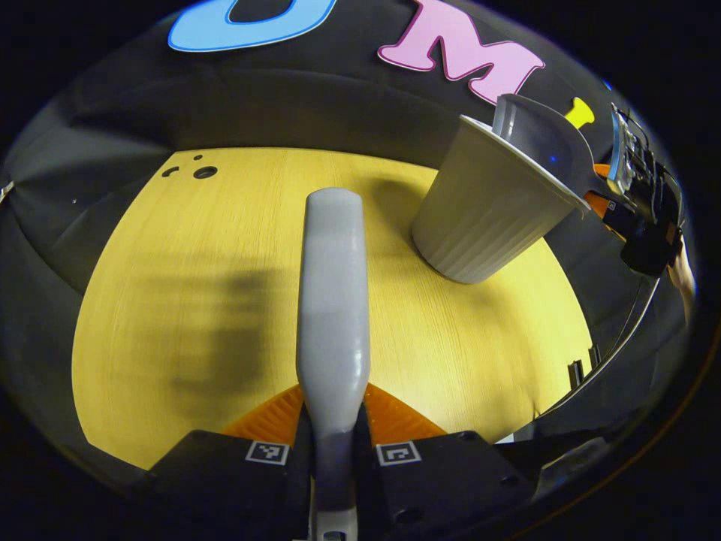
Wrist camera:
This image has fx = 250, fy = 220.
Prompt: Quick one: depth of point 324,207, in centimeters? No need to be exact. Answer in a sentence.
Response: In this image, the depth of point 324,207 is roughly 13 centimeters.

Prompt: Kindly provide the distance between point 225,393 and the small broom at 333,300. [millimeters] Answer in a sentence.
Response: Measured in 3D, the distance from point 225,393 to the small broom at 333,300 is 214 millimeters.

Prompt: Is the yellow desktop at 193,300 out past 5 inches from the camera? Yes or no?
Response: yes

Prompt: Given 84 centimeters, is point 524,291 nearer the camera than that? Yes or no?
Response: yes

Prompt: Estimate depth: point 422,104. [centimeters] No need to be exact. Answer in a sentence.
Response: Point 422,104 is at a depth of 41 centimeters.

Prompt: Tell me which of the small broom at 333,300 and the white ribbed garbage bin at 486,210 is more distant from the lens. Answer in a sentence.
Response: Depth comparison of the small broom at 333,300 and the white ribbed garbage bin at 486,210: the farther is the white ribbed garbage bin.

